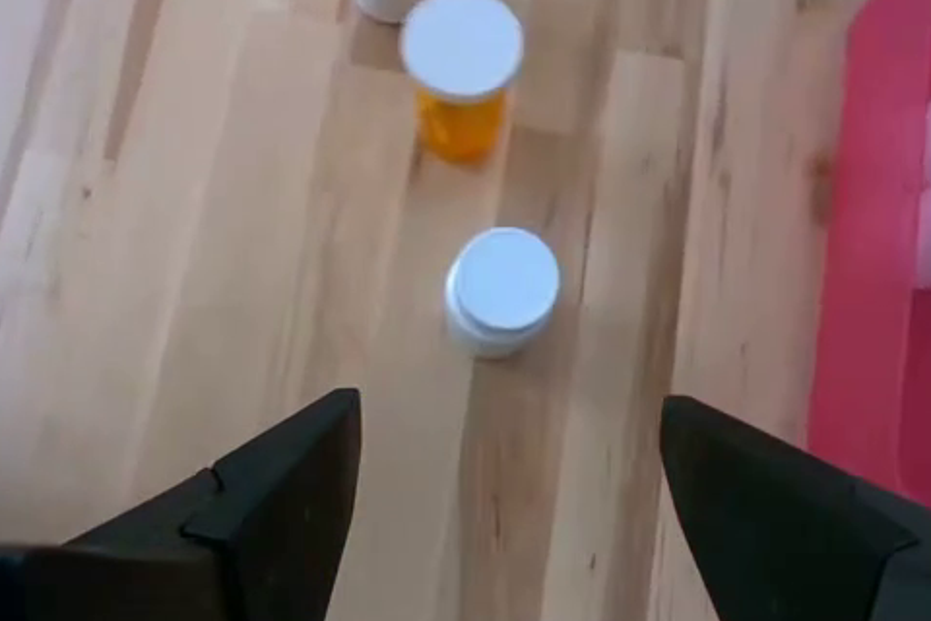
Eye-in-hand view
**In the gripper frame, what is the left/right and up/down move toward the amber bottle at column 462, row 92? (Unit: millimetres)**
11 millimetres to the left and 55 millimetres up

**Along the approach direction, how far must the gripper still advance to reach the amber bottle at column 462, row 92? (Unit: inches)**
Approx. 5.8 inches

